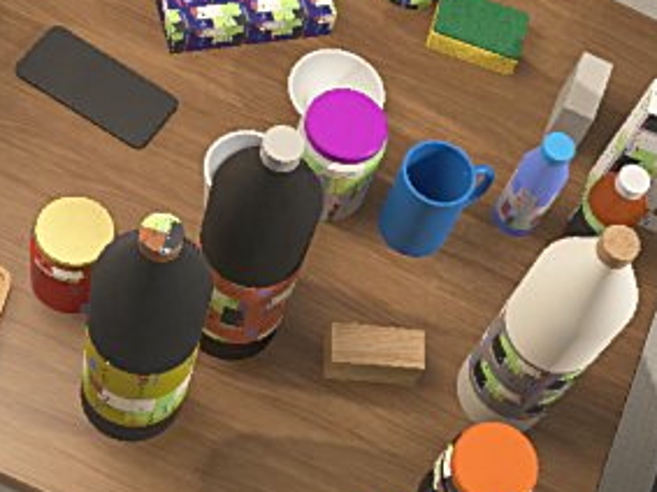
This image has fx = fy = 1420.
which one is more distant the bottle at pixel <256, 240> or the surface at <138, 149>
The surface at <138, 149>.
Looking at this photo, what's the depth of the box at pixel <579, 98>?
4.6 feet.
camera-to-surface at <474, 8> minus camera-to-surface at <193, 298>?
1.5 feet.
What's the camera depth reading for the surface at <588, 319>?
3.6 feet.
